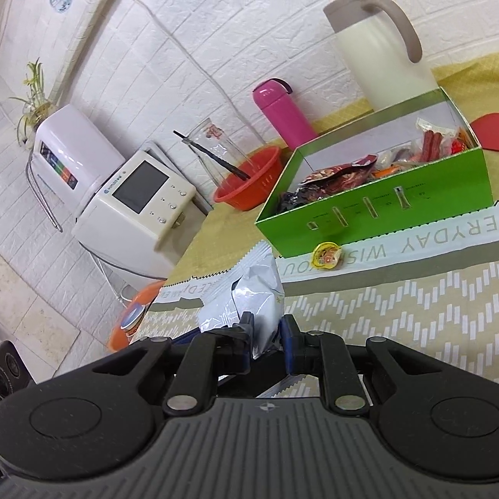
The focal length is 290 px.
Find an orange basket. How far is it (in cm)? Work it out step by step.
Position in the image: (244, 196)
Edge pixels: (227, 203), (280, 160)
Apparent size = sqrt((280 - 227)^2 + (203 - 160)^2) = 68 px
Actual size: about 14.0 cm
Depth = focal length * actual size / apparent size = 290 * 14.0 / 68 = 59.7 cm
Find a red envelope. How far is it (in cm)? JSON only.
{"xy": [496, 127], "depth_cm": 27.0}
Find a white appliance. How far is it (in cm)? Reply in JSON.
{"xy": [137, 217], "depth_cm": 67.9}
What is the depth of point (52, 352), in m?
0.773
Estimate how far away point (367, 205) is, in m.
0.275
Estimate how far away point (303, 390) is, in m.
0.222
